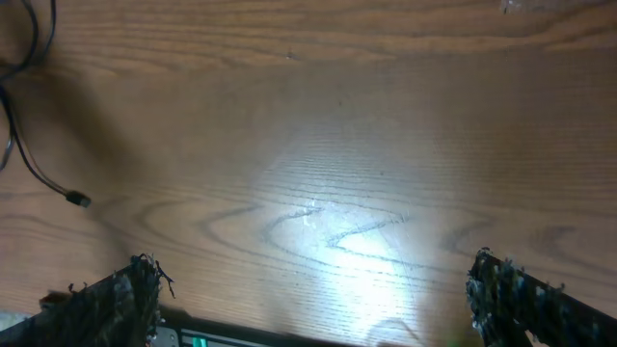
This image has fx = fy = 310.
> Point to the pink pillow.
I can't tell, because I don't see any pink pillow.
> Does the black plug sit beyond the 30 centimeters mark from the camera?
Yep.
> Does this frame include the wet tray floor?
Nope.
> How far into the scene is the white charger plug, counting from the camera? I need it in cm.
The camera can't see the white charger plug from here.
